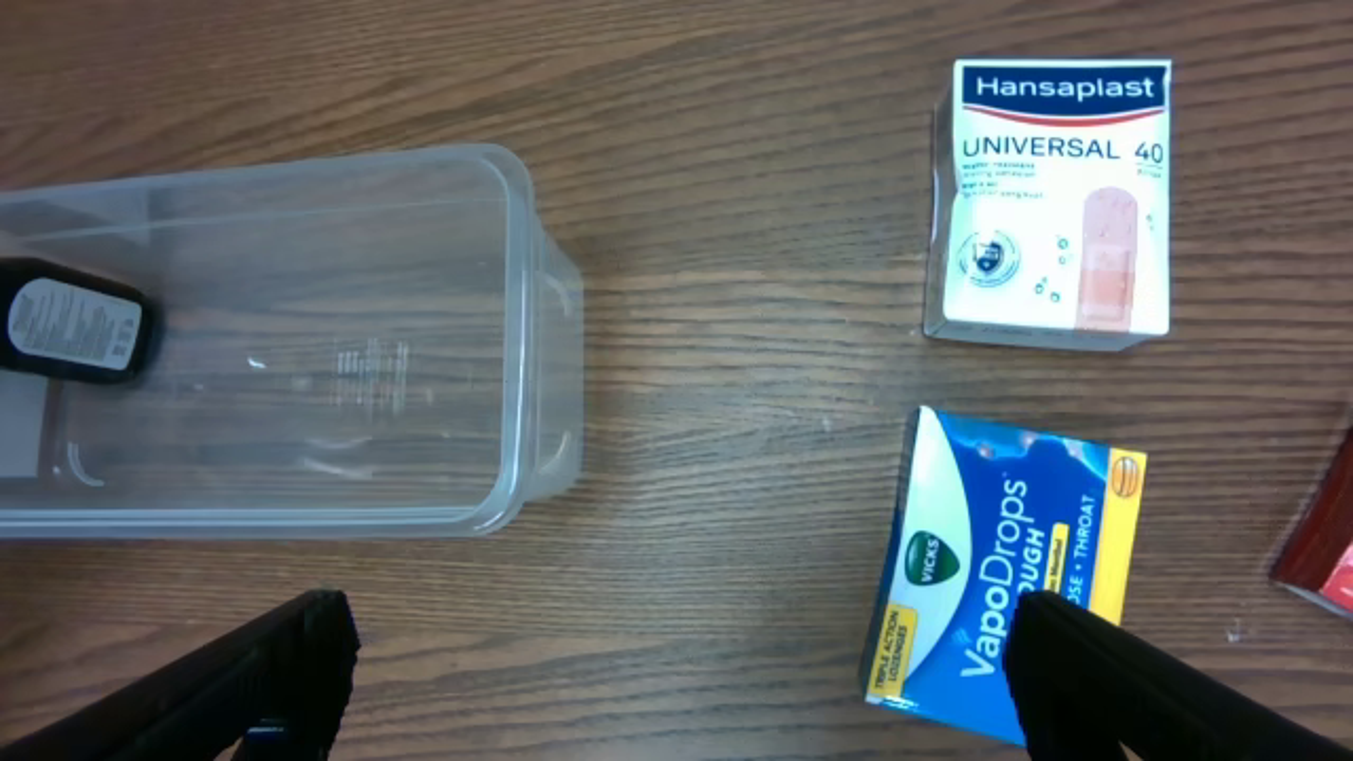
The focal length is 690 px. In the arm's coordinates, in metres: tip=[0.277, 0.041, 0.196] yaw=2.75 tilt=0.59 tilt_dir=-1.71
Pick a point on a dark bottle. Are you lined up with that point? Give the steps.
Dark bottle: pixel (77, 318)
Spot straight below the gripper: (750, 523)
Gap right in the image ≈ -0.310 m
Gap up in the image ≈ 0.091 m
Image right, in the arm's axes = (cos(yaw), sin(yaw)) = (cos(2.75), sin(2.75)) = (-0.924, 0.382)
Image up, in the arm's axes = (-sin(yaw), cos(yaw)) = (-0.382, -0.924)
Move = gap right · image right + gap up · image up = -0.310 · (-0.924, 0.382) + 0.091 · (-0.382, -0.924) = (0.252, -0.203) m
New position = tip + move = (0.277, 0.041) + (0.252, -0.203) = (0.529, -0.162) m
Length of the move = √(0.252² + (-0.203)²) = 0.324 m
Lined up (within 0.02 m)? 0.324 ≥ 0.02, so no
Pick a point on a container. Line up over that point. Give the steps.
Container: pixel (349, 404)
Spot straight below the gripper: (750, 523)
Gap right in the image ≈ -0.197 m
Gap up in the image ≈ 0.054 m
Image right, in the arm's axes = (cos(yaw), sin(yaw)) = (cos(2.75), sin(2.75)) = (-0.924, 0.382)
Image up, in the arm's axes = (-sin(yaw), cos(yaw)) = (-0.382, -0.924)
Move = gap right · image right + gap up · image up = -0.197 · (-0.924, 0.382) + 0.054 · (-0.382, -0.924) = (0.161, -0.125) m
New position = tip + move = (0.277, 0.041) + (0.161, -0.125) = (0.438, -0.084) m
Length of the move = √(0.161² + (-0.125)²) = 0.204 m
Lined up before the move (within 0.02 m)? 0.204 ≥ 0.02, so no
